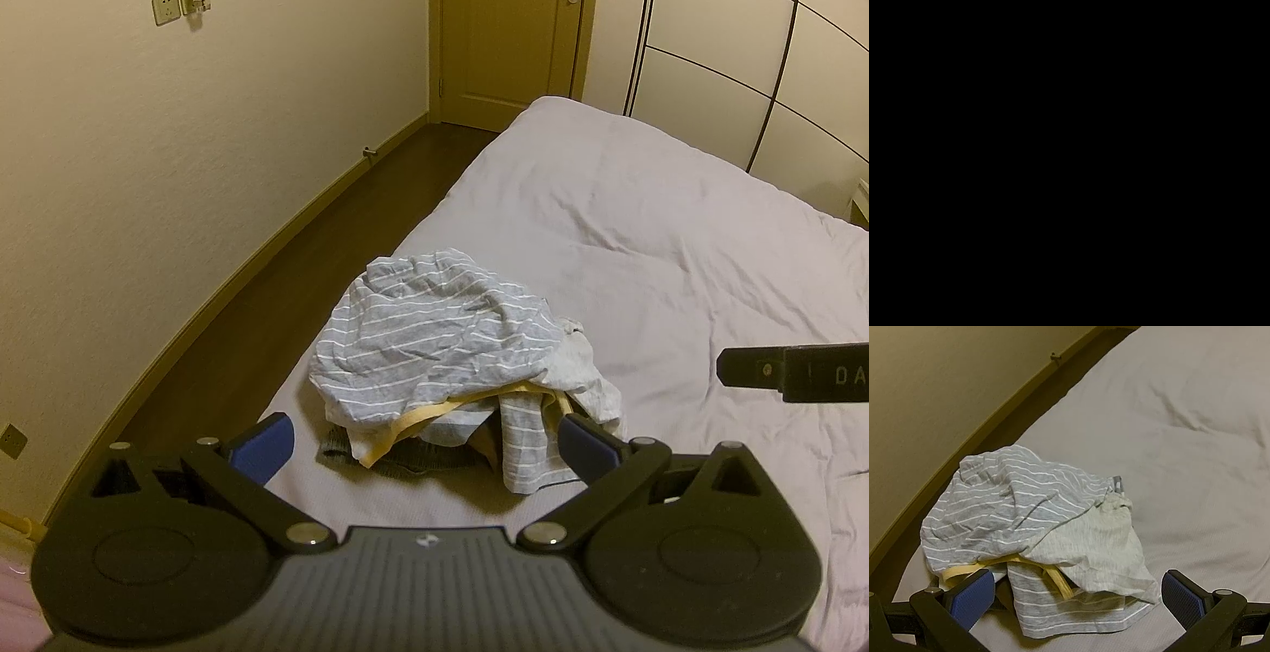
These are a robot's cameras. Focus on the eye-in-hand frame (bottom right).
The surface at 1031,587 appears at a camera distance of 354 mm.
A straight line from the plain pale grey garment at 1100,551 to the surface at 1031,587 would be 94 mm long.
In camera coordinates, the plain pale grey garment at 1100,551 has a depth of 368 mm.
